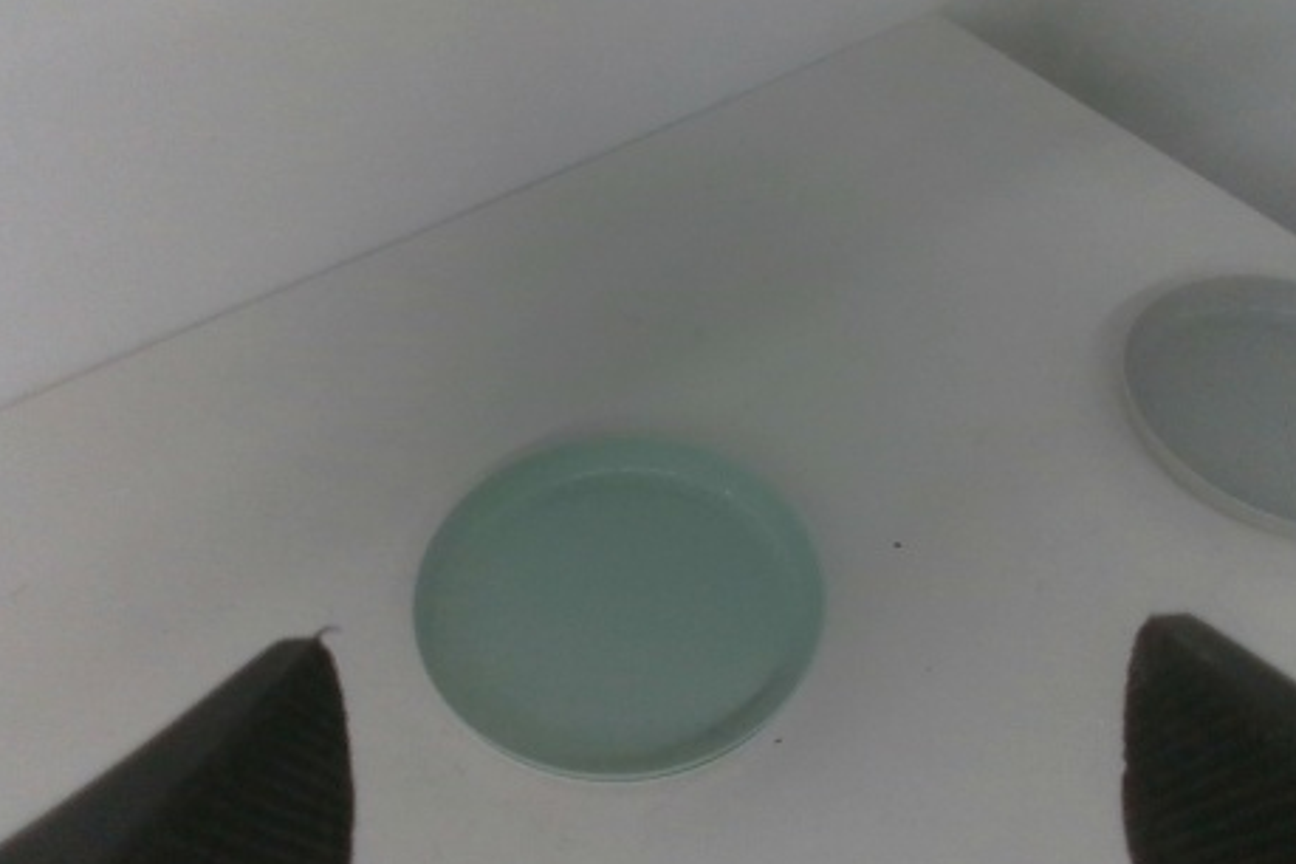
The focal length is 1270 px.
### What's the mint green bowl's width?
Options: 859 mm | 185 mm | 399 mm
185 mm

